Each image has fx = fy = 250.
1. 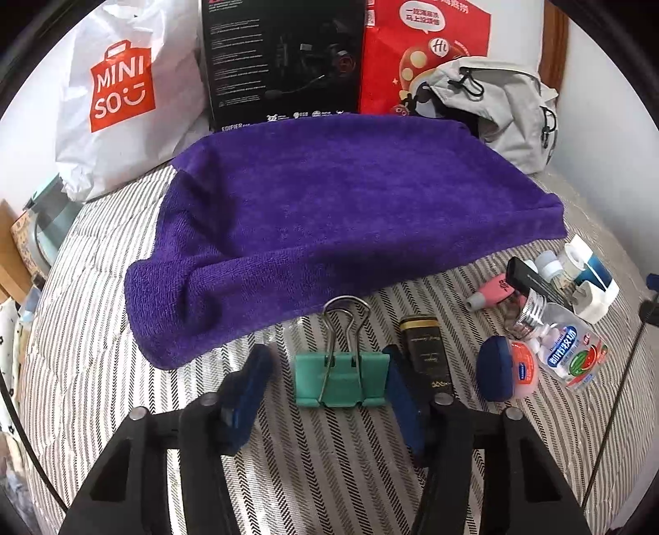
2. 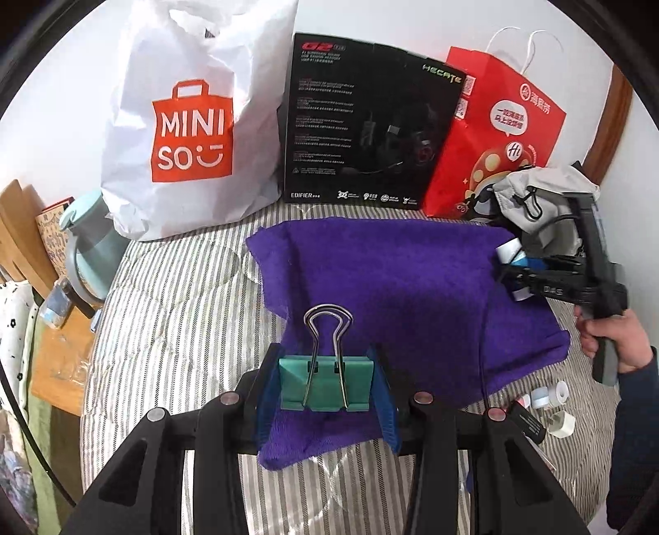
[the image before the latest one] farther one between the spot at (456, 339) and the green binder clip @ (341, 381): The spot at (456, 339).
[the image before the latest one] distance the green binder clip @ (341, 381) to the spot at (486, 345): 83 mm.
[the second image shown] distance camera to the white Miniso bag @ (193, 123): 169 mm.
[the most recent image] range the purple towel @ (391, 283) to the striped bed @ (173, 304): 237 mm.
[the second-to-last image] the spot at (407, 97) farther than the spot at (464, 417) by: 218 mm.
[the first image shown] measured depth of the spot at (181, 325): 106 mm.
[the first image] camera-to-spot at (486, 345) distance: 116 mm.
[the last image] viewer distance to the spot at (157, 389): 179 mm.
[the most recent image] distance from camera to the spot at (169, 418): 62 mm.
